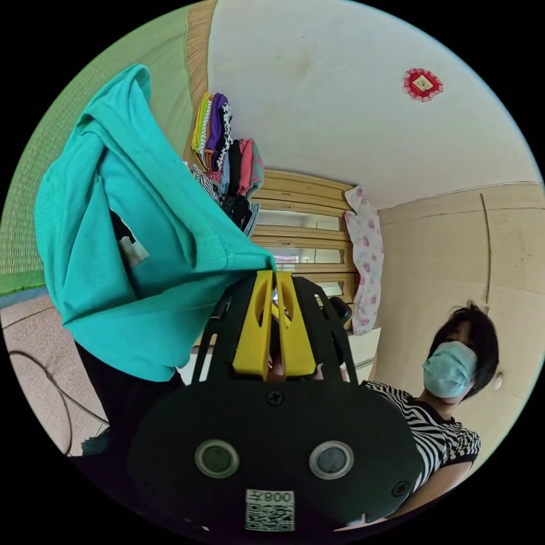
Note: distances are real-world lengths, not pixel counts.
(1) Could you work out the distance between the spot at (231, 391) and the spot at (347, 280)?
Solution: Approximately 1.96 m.
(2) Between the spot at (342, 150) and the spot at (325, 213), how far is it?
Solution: About 0.70 m.
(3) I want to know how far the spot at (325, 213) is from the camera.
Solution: 1.65 m from the camera.
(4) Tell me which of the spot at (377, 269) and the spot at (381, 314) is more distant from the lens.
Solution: The spot at (381, 314) is further.
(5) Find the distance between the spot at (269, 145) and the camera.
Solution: That's 1.09 m.
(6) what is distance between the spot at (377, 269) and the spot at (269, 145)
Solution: It's about 1.80 m.
